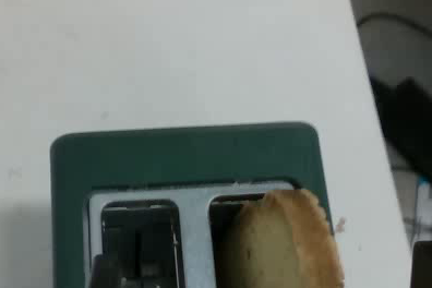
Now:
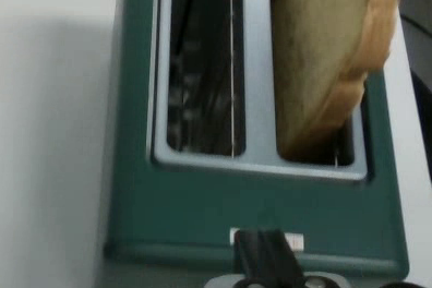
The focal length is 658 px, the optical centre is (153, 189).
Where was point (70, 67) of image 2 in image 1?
[30, 259]
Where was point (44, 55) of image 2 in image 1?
[1, 249]
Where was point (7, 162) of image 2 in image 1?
out of view
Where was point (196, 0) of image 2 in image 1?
[144, 238]
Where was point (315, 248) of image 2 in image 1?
out of view
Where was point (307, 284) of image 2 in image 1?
on the gripper
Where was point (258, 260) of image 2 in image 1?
out of view
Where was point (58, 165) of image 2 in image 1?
out of view
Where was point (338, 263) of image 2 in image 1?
out of view
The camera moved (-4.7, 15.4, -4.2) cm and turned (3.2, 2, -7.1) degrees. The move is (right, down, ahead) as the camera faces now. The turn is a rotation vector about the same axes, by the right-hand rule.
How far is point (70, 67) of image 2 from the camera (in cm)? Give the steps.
In image 1: (30, 259)
Lens distortion: small
With the camera's turn undone = (30, 259) rotated by (-3.2, -2, 7.1) degrees = (-5, 280)
Shift in y = 280 - 67 = 213 px
Pixels from centre = 280 - 189 = 91 px
Depth = (focal length · move down - pixels from centre · move ahead) / shift = (658 · 15.4 - 91 · (-4.2)) / 213 = (10133.2 - (-382.2)) / 213 = 10515.4 / 213 = 49.4 cm
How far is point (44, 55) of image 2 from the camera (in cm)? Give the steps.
In image 1: (1, 249)
Lens distortion: small
With the camera's turn undone = (1, 249) rotated by (-3.2, -2, 7.1) degrees = (-33, 266)
Shift in y = 266 - 55 = 211 px
Pixels from centre = 266 - 189 = 77 px
Depth = (focal length · move down - pixels from centre · move ahead) / shift = (658 · 15.4 - 77 · (-4.2)) / 211 = (10133.2 - (-323.4)) / 211 = 10456.6 / 211 = 49.6 cm
